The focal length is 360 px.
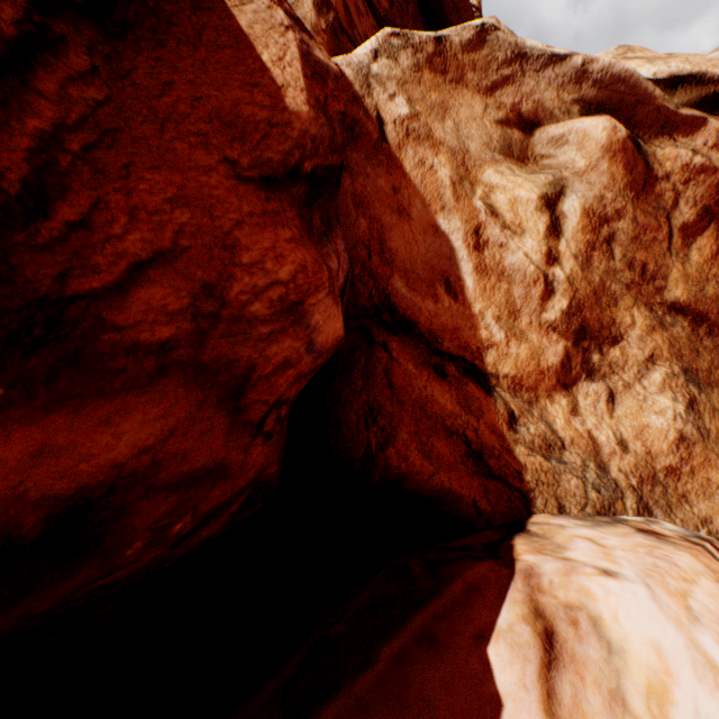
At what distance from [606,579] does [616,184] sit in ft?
20.9

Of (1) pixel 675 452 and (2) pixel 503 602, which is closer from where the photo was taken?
(2) pixel 503 602

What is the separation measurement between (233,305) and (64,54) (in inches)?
80.6

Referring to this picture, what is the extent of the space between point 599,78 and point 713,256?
3.99 meters

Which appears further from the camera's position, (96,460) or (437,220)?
(437,220)

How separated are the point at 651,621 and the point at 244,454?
4.48m

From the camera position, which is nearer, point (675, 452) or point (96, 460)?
point (96, 460)

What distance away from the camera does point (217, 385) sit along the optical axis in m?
3.00

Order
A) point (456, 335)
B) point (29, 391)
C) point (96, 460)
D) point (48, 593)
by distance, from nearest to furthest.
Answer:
1. point (29, 391)
2. point (96, 460)
3. point (48, 593)
4. point (456, 335)

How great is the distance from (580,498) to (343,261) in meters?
5.73

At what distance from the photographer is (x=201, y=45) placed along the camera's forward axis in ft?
10.2

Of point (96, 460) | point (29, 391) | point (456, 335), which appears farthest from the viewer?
point (456, 335)

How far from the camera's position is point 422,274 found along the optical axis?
20.8 ft

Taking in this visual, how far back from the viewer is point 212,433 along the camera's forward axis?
316cm

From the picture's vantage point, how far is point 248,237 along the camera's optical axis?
9.55 ft

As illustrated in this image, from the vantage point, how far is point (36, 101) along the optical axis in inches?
88.7

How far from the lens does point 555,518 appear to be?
5.88m

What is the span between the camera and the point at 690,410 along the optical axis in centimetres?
665

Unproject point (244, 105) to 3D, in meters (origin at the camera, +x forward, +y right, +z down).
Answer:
(3.10, -0.99, -2.19)

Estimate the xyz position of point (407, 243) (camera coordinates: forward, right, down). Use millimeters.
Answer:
(6281, 834, -2032)

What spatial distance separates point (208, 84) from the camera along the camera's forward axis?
3039mm

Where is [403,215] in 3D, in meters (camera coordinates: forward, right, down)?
(6.28, 0.78, -2.52)

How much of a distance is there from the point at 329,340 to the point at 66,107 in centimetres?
258
